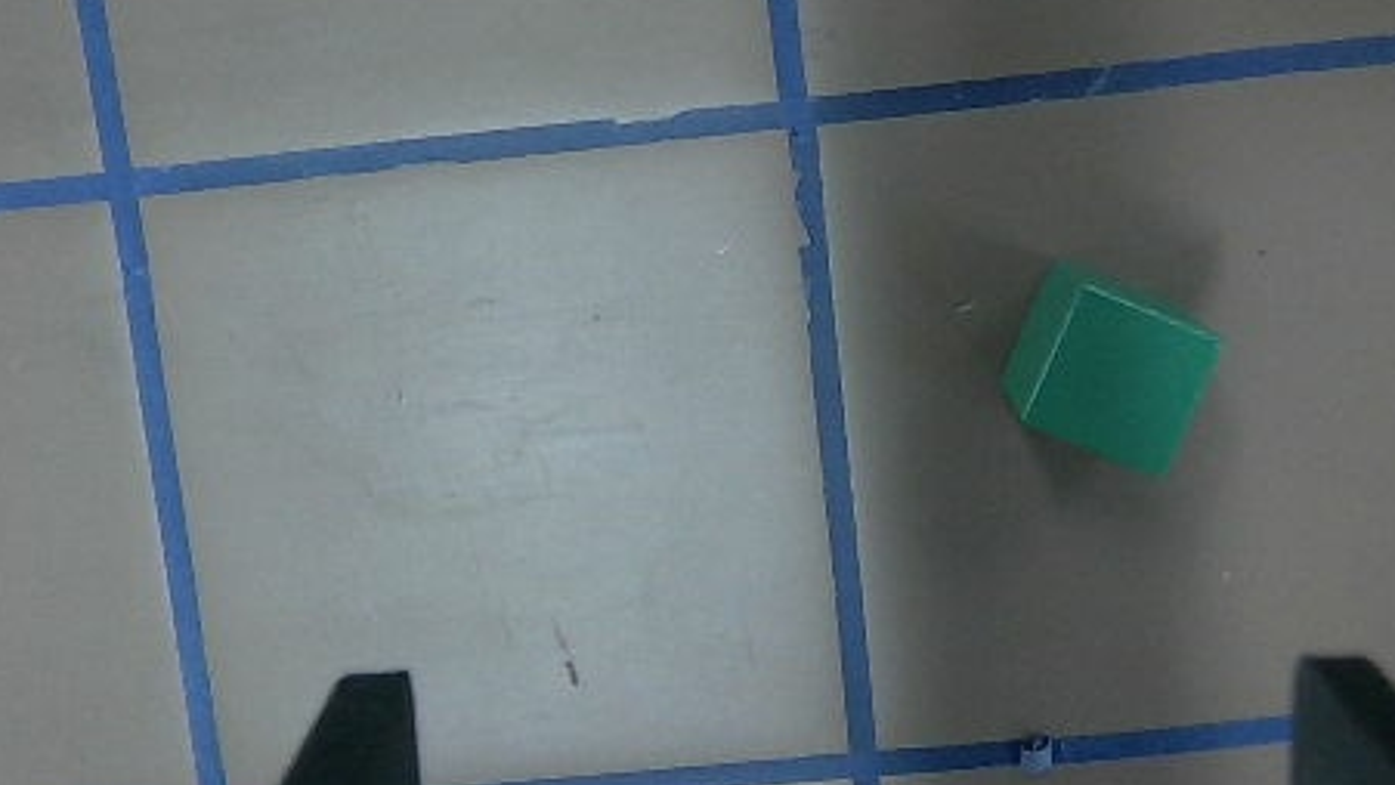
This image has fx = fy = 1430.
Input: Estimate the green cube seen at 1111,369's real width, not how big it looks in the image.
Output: 6.0cm
